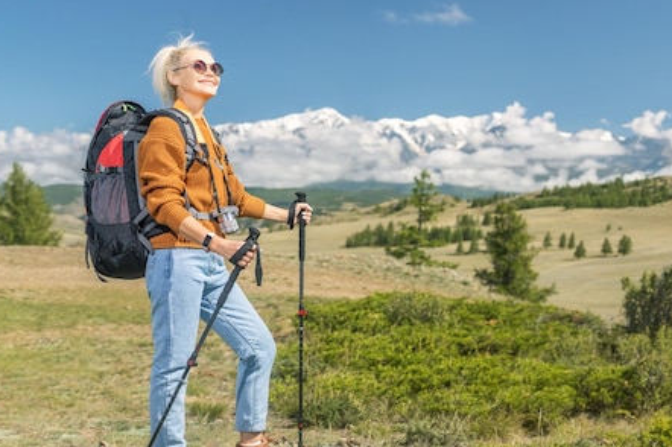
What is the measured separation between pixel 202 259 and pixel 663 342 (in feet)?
28.8

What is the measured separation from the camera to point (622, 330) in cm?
1525

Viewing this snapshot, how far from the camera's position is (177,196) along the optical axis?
4.40 metres

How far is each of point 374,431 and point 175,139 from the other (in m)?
4.09

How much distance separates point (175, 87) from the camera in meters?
5.09

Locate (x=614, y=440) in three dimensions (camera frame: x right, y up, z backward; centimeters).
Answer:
(269, -209, -647)

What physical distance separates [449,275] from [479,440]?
106 ft

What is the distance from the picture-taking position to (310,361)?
11.0 metres

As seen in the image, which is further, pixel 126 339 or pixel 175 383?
pixel 126 339

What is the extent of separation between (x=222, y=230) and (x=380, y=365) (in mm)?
6097

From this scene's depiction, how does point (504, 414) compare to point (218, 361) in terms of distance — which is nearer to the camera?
point (504, 414)

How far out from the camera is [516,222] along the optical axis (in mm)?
37911

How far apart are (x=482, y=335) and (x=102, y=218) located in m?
8.87

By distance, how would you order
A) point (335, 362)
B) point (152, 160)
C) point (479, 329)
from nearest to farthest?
point (152, 160) → point (335, 362) → point (479, 329)

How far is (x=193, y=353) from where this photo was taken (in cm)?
457

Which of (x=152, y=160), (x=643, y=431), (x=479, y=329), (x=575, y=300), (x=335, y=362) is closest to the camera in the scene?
(x=152, y=160)

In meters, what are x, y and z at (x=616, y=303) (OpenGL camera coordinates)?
(19.22, -5.47, -46.28)

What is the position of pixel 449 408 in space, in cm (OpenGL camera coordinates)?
(129, -210, -768)

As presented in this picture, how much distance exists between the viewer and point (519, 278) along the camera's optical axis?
3731 centimetres

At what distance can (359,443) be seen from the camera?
6.43 metres

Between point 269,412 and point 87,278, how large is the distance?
60.5 ft

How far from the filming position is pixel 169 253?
4.52m

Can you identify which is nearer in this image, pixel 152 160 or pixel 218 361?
pixel 152 160
